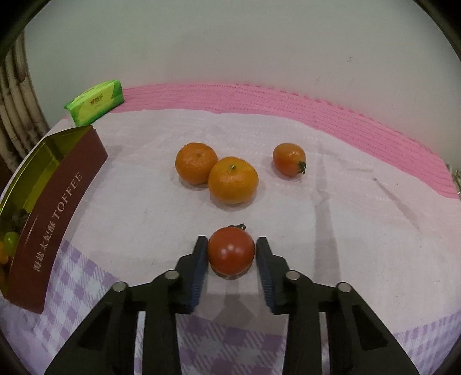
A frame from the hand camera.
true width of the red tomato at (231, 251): 30 mm
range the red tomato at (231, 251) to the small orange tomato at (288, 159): 98 mm
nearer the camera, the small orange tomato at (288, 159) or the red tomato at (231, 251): The red tomato
